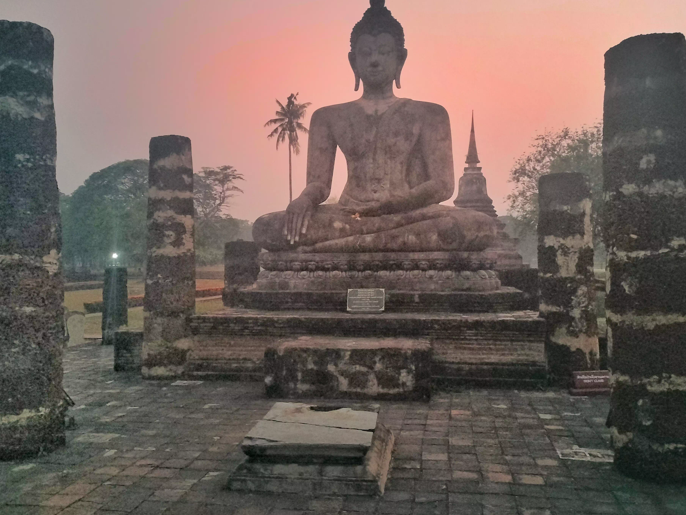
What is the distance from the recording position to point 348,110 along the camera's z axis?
9.51 meters

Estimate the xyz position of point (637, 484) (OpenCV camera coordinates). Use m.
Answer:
(1.89, 1.45, 3.71)

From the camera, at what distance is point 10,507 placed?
3418 millimetres

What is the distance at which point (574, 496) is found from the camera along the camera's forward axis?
3.52 metres

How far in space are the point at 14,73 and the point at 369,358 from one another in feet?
13.4

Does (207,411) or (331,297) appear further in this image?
(331,297)

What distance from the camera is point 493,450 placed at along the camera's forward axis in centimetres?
437

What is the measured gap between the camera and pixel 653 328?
3782 millimetres

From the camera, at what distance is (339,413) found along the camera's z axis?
432cm

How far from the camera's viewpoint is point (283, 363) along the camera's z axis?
608 centimetres

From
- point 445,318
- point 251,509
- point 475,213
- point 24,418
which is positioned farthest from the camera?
point 475,213

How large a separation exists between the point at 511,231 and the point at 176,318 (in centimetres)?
4116

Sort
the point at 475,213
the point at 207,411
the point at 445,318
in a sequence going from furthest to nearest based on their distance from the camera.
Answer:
the point at 475,213, the point at 445,318, the point at 207,411

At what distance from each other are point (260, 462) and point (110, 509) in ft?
2.96

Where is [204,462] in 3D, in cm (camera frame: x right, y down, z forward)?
(-100, 147, 416)

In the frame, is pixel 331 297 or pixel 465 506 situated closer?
pixel 465 506

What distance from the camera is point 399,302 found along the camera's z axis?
7.75 metres

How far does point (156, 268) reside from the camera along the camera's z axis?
25.0 feet

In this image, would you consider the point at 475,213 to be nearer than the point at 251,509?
No

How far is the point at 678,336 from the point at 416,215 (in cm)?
511

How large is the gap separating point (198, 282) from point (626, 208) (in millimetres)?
24200

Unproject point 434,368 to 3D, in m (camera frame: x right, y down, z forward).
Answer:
(1.08, 1.30, 6.73)

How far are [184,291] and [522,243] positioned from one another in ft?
150
